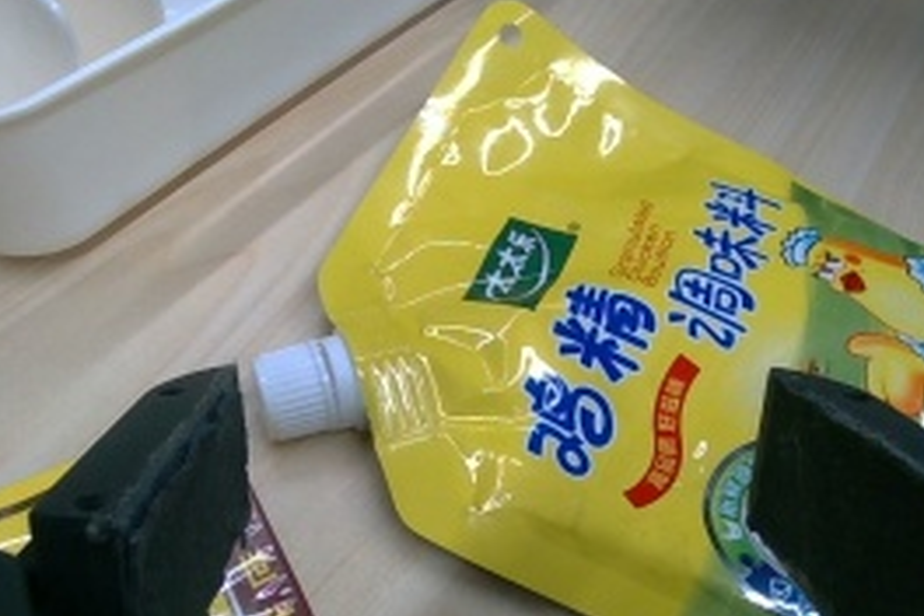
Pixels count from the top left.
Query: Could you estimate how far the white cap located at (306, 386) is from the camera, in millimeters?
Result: 163
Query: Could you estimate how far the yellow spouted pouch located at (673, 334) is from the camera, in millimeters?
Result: 178
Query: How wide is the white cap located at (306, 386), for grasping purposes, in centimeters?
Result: 2.1
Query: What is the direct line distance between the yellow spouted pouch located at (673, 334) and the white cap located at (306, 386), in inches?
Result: 3.4
